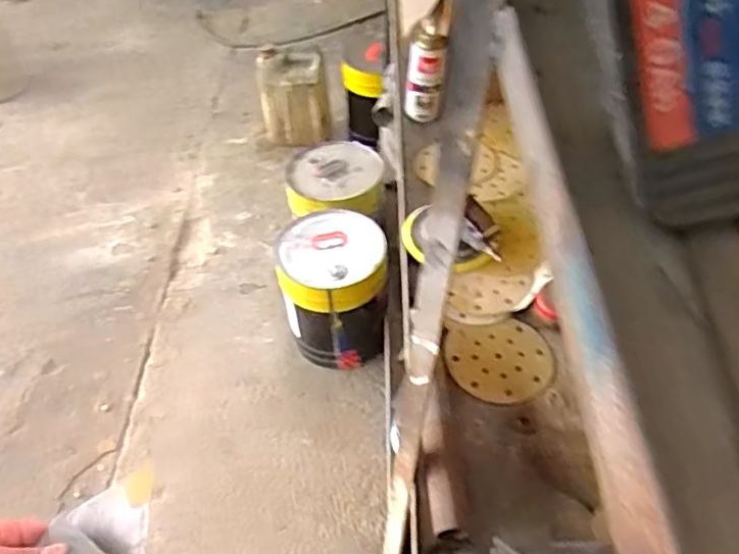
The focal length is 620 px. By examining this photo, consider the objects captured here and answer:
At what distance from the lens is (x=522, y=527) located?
70.1 cm

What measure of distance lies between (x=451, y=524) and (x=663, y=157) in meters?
0.577

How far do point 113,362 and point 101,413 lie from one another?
0.155 meters

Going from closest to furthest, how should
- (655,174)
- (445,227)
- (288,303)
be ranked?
(655,174)
(445,227)
(288,303)

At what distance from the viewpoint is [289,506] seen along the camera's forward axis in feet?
4.719

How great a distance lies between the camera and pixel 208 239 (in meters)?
2.054

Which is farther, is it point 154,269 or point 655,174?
point 154,269

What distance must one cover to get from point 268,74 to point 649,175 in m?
2.087

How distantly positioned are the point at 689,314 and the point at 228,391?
1.554 meters

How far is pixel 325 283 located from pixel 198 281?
0.678 metres

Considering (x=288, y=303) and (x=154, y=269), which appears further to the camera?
(x=154, y=269)

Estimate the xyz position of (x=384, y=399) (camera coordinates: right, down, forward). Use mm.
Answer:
(37, 315, 1590)

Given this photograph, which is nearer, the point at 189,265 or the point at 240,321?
the point at 240,321

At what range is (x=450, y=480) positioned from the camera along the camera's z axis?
2.396ft

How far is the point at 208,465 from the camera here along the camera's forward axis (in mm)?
1516

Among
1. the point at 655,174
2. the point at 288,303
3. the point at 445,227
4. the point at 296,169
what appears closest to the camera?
the point at 655,174

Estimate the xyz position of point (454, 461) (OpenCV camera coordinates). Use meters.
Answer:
(0.102, 0.223, 0.751)

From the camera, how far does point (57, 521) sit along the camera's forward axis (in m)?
0.421

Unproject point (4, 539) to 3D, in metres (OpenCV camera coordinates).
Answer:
(-0.250, 0.180, 0.408)

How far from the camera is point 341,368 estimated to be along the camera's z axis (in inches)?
65.81

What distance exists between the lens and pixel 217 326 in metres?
1.784

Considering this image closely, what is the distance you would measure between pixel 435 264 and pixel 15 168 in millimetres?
2211

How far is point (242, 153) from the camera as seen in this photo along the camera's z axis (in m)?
2.366
